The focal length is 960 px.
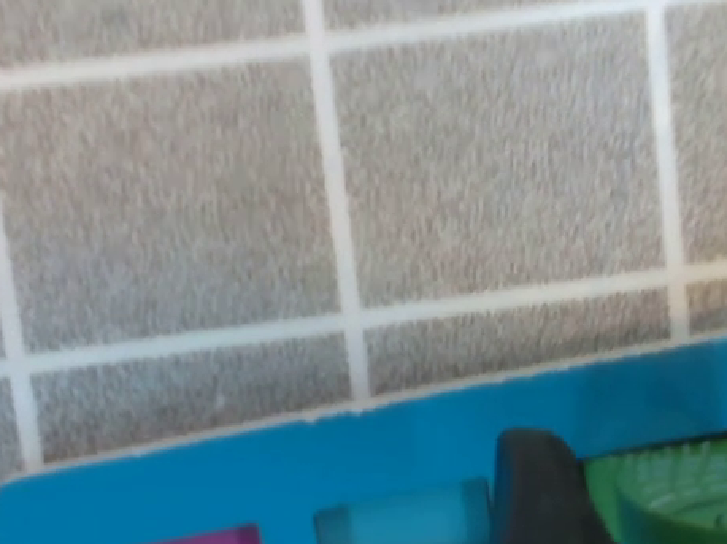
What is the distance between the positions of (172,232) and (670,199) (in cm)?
7.2

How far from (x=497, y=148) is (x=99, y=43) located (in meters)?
0.058

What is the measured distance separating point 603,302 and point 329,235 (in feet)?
0.136

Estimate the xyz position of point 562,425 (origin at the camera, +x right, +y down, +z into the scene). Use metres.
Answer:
(0.028, 0.022, 0.136)

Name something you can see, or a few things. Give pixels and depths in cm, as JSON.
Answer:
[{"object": "peg", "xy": [716, 517], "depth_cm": 10.8}, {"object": "board", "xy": [169, 495], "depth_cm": 13.4}]

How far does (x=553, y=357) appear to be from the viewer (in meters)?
0.142

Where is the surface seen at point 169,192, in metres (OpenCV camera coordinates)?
(-0.028, -0.011, 0.138)

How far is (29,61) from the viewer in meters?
0.137

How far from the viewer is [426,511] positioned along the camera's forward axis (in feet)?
0.450

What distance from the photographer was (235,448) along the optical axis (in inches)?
5.29

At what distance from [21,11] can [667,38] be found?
0.091 m

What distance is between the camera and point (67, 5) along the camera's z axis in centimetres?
13.7

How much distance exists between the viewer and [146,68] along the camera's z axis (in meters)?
0.137

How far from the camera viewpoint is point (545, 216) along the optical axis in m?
0.141

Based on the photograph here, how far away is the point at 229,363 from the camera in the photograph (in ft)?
0.456
